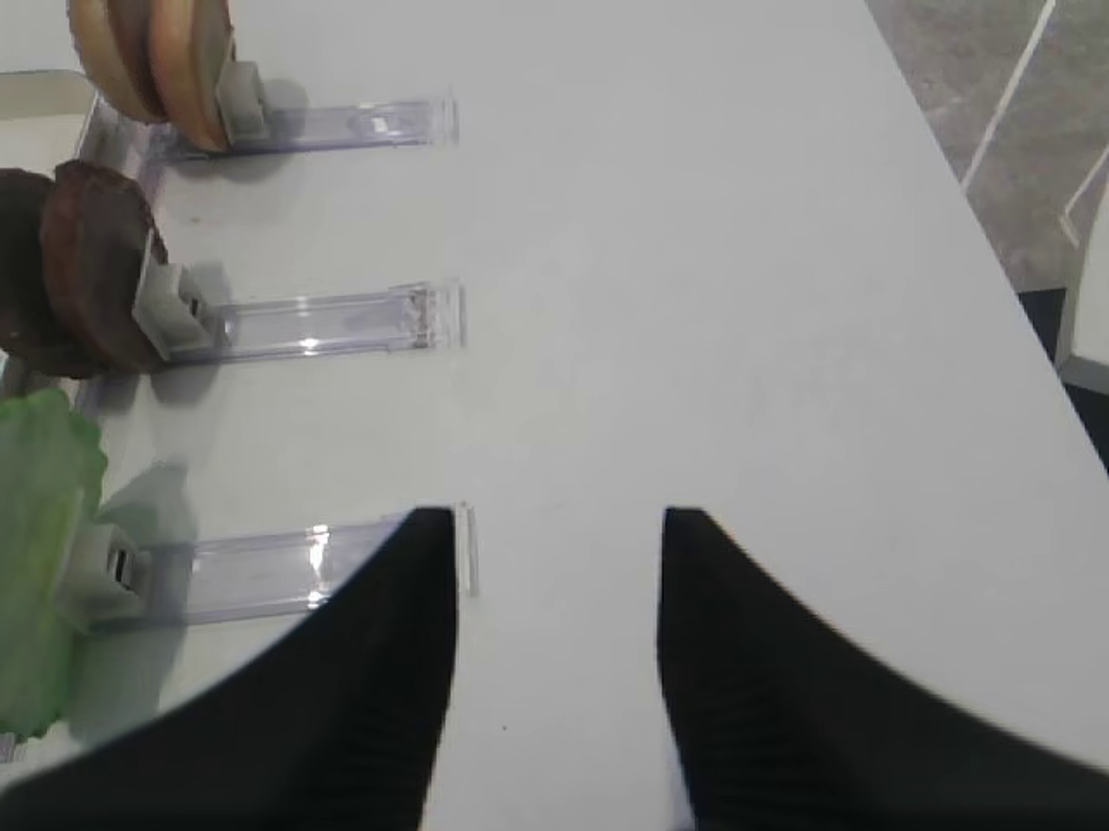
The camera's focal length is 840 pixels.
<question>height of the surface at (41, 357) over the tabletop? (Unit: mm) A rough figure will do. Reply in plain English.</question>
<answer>It's 44mm up.</answer>
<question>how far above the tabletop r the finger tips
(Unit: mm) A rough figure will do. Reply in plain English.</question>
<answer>I'd estimate 203mm.</answer>
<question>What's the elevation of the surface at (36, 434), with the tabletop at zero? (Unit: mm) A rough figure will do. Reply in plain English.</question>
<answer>Its height is 74mm.</answer>
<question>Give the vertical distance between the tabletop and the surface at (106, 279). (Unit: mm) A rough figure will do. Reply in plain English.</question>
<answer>Its height is 62mm.</answer>
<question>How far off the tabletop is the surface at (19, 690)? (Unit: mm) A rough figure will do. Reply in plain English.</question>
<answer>Its height is 52mm.</answer>
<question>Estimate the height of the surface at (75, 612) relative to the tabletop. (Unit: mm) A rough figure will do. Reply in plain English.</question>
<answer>Its height is 22mm.</answer>
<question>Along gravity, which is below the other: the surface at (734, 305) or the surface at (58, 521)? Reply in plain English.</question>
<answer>The surface at (734, 305) is lower.</answer>
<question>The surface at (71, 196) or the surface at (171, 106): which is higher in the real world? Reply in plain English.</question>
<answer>The surface at (71, 196) is higher.</answer>
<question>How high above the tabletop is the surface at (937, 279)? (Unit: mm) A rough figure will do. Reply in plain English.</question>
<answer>Its height is 0mm.</answer>
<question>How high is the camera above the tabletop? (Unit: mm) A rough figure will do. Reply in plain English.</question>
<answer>It's 320mm up.</answer>
